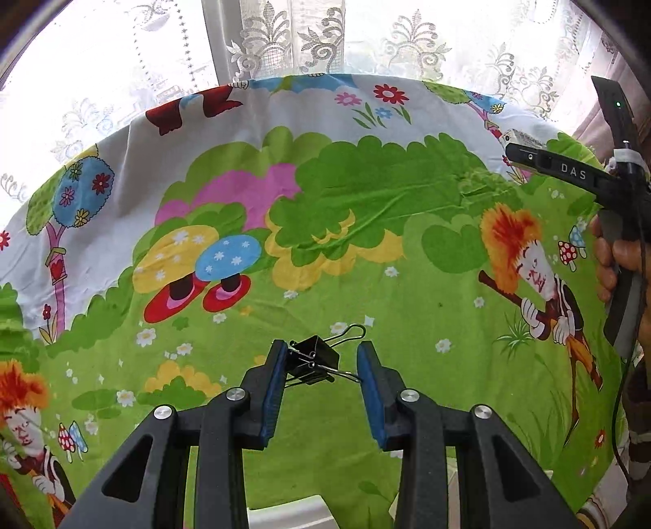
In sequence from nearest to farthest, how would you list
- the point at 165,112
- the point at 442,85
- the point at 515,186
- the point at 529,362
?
the point at 529,362
the point at 165,112
the point at 515,186
the point at 442,85

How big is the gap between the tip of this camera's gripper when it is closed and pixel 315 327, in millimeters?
35

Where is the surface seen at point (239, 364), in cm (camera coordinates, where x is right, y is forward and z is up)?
(-5.4, 15.4, -5.5)

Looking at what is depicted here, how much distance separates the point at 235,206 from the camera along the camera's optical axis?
0.665ft

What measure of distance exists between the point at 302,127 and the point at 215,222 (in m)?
0.126

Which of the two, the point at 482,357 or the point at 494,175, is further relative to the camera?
the point at 494,175

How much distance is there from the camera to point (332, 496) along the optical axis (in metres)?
0.117

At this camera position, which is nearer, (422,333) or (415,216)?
(422,333)

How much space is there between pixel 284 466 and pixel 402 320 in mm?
127

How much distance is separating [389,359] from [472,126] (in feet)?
1.024

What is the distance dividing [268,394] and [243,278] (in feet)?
0.373

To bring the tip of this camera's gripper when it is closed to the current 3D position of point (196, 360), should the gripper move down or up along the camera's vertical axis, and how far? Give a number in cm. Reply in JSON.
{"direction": "down", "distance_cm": 2.1}

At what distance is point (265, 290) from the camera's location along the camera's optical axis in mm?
176

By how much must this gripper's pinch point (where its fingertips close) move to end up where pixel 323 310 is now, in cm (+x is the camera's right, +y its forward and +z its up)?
(0.2, 3.9, 1.5)

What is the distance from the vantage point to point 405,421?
0.069m

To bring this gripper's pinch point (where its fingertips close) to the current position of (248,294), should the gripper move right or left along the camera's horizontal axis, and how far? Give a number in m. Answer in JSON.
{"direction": "left", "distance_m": 0.051}

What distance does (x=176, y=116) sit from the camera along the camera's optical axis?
187mm

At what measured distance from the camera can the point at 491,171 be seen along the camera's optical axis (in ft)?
0.744

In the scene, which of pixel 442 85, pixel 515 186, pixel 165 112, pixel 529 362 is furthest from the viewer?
pixel 442 85

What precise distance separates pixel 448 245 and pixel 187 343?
0.726 feet

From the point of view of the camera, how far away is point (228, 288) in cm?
17.6

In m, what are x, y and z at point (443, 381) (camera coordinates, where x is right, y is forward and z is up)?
(0.085, 0.149, -0.069)

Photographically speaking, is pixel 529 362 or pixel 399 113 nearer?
pixel 529 362

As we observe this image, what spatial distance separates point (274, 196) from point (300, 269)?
0.073 metres

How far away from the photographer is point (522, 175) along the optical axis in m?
0.230

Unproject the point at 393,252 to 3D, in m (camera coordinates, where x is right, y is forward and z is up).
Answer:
(0.056, 0.188, 0.023)

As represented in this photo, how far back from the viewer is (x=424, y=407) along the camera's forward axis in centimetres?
7.0
